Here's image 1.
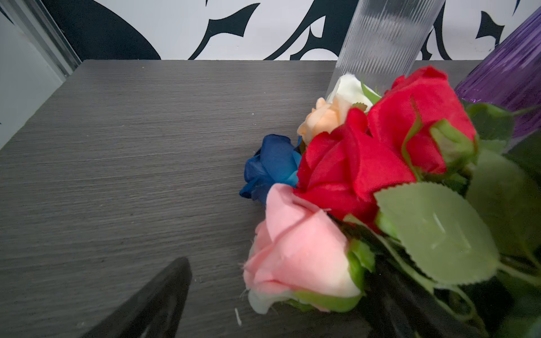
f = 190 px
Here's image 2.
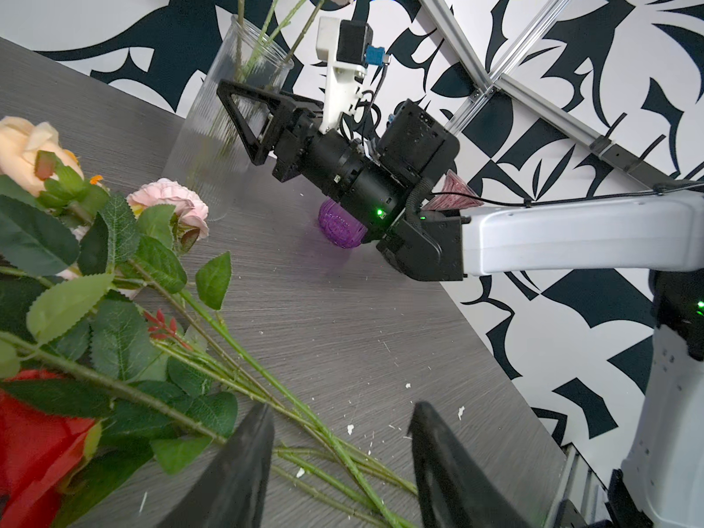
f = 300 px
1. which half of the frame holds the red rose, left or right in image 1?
right
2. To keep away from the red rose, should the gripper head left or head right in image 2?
right
